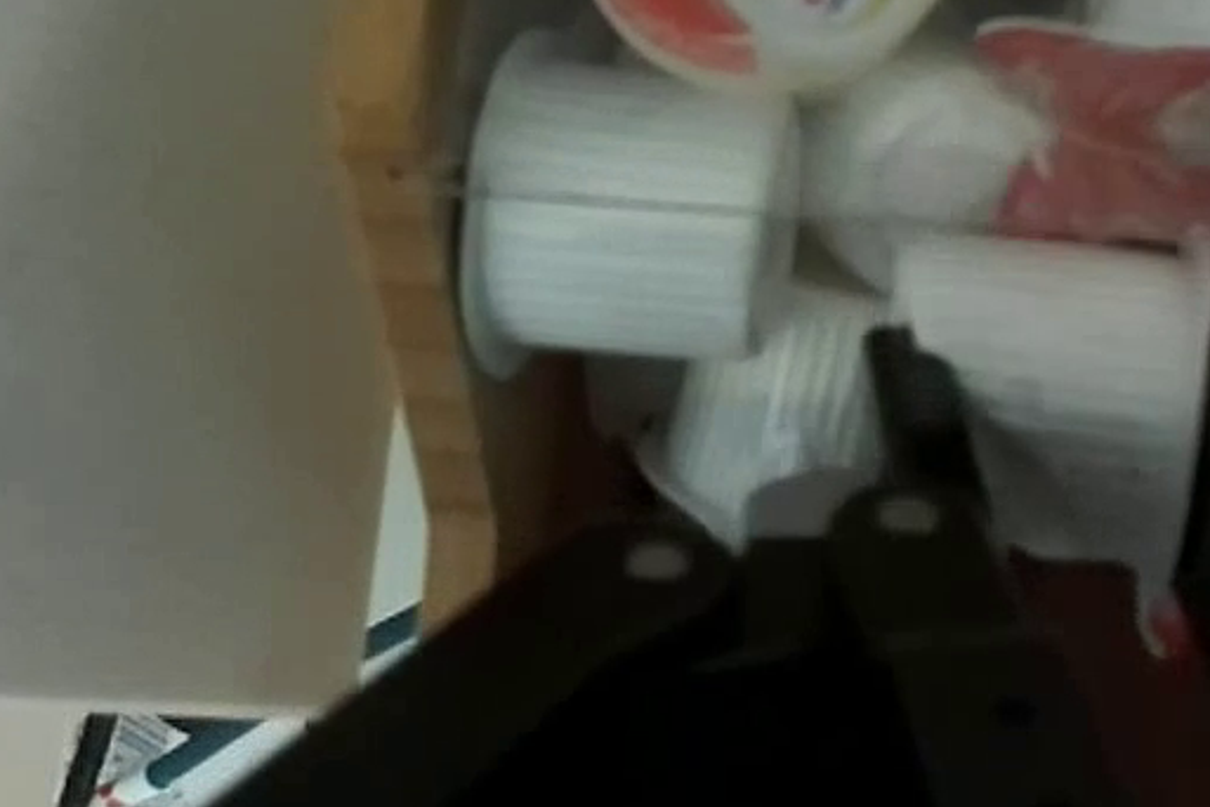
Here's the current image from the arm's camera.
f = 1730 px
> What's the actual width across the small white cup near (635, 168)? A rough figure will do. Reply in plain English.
roughly 3 cm
